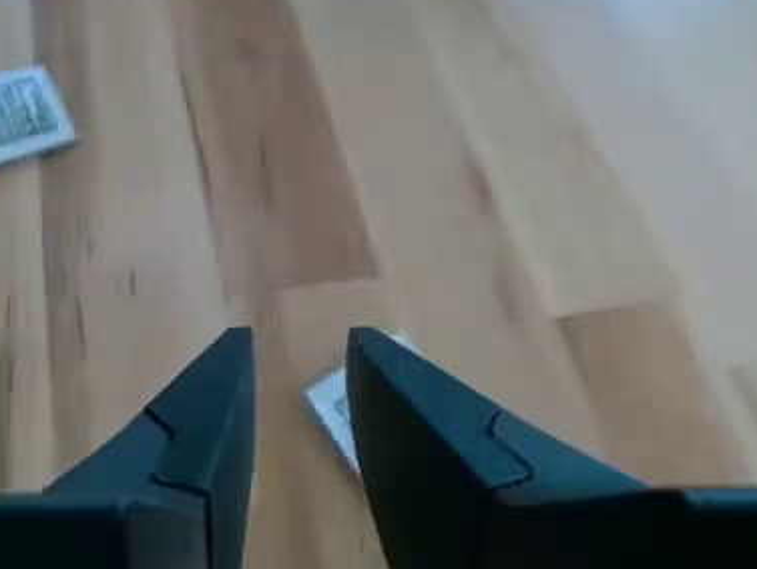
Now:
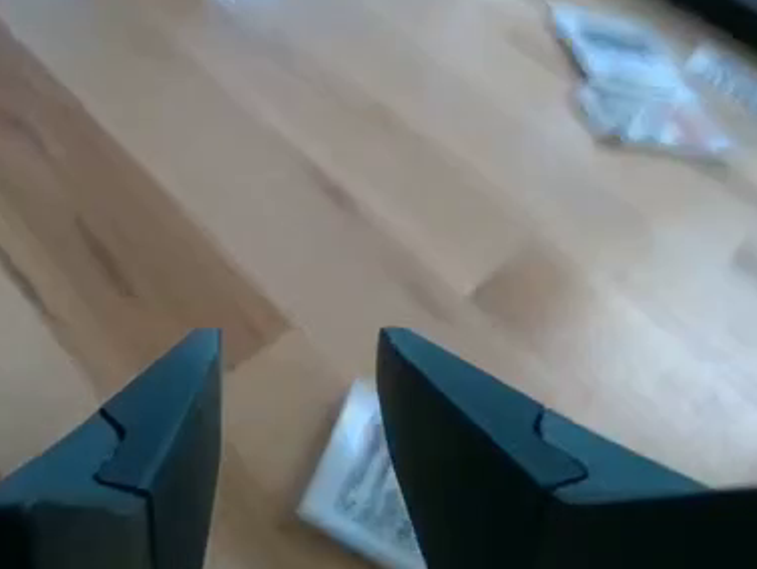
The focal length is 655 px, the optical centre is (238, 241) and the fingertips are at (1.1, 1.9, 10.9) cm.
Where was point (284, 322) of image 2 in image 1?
[373, 267]
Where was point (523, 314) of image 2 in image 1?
[605, 365]
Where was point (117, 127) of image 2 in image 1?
[329, 78]
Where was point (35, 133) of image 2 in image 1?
[263, 63]
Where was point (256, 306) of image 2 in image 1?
[358, 247]
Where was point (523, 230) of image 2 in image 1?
[660, 290]
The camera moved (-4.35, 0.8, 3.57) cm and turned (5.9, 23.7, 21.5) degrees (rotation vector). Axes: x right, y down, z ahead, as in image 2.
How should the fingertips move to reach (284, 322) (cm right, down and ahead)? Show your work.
Match in image 1: (373, 267)
Lens distortion: small
Corrected for the turn = (373, 267) rotated by (-5.9, -23.7, -21.5) degrees = (117, 334)
Shift in x = 117 - 284 = -167 px
Pixels from centre = 117 - 238 = -121 px
Depth = (focal length · move right - pixels from centre · move ahead) / shift = (655 · (-4.35) - (-121) · 3.57) / (-167) = (-2849.25 - (-431.97)) / (-167) = -2417.28 / (-167) = 14.5 cm
Right of the camera = (x - centre x) · depth / focal length = (284 - 238) · 14.5 / 655 = 1.0 cm
Down from the camera = (y - centre y) · depth / focal length = (322 - 241) · 14.5 / 655 = 1.8 cm
From the fingertips = (right, down, depth) - fingertips = (1.0, 1.8, 14.5) - (1.1, 1.9, 10.9) = (-0.1, -0.1, 3.6) cm
Would the fingertips close on that exact spot? no
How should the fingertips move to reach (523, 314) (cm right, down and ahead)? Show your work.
Match in image 1: (605, 365)
Lens distortion: small
Corrected for the turn = (605, 365) rotated by (-5.9, -23.7, -21.5) degrees = (338, 334)
Shift in x = 338 - 523 = -185 px
Pixels from centre = 338 - 238 = 100 px
Depth = (focal length · move right - pixels from centre · move ahead) / shift = (655 · (-4.35) - 100 · 3.57) / (-185) = (-2849.25 - 357) / (-185) = -3206.25 / (-185) = 17.3 cm
Right of the camera = (x - centre x) · depth / focal length = (523 - 238) · 17.3 / 655 = 7.5 cm
Down from the camera = (y - centre y) · depth / focal length = (314 - 241) · 17.3 / 655 = 1.9 cm
From the fingertips = (right, down, depth) - fingertips = (7.5, 1.9, 17.3) - (1.1, 1.9, 10.9) = (6.4, 0.0, 6.4) cm
Would the fingertips close on that exact spot? no
